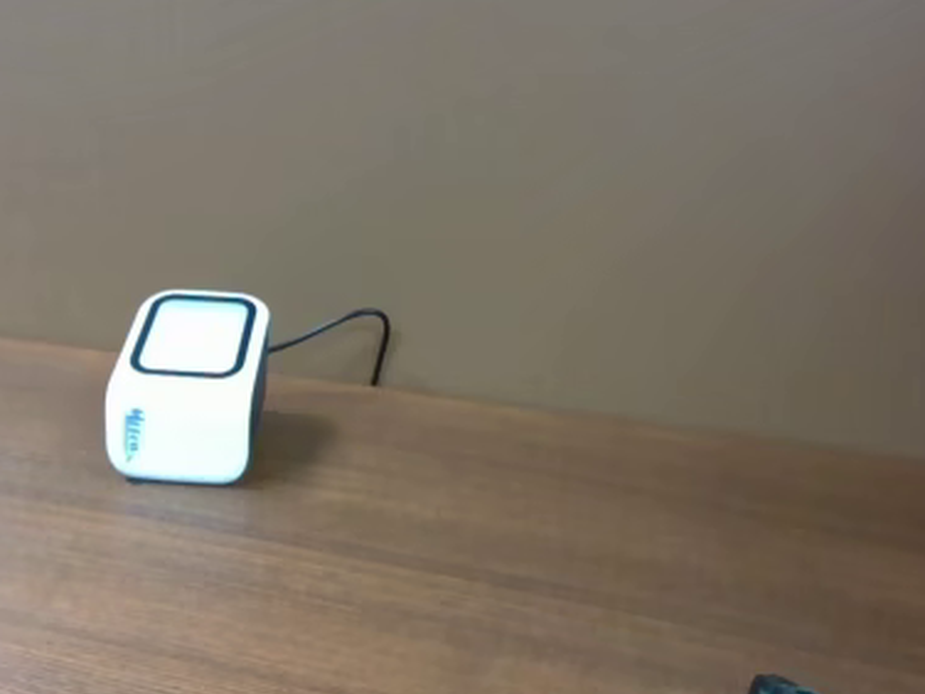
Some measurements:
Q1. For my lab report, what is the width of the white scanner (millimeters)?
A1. The white scanner: about 92 millimeters.

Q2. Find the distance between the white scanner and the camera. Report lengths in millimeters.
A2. 482 millimeters from the camera.

